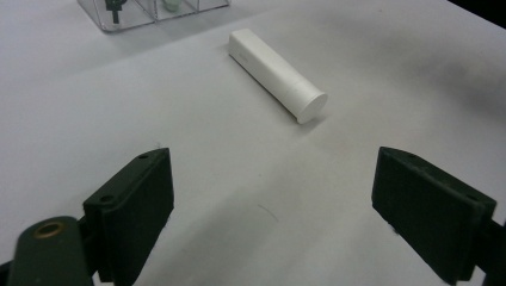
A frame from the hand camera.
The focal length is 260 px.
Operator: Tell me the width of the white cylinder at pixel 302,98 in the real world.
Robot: 2.4 centimetres
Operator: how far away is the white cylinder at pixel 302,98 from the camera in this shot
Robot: 17.0 centimetres
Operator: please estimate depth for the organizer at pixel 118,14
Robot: 19.4 centimetres
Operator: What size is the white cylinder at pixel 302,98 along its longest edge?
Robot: 9.0 centimetres
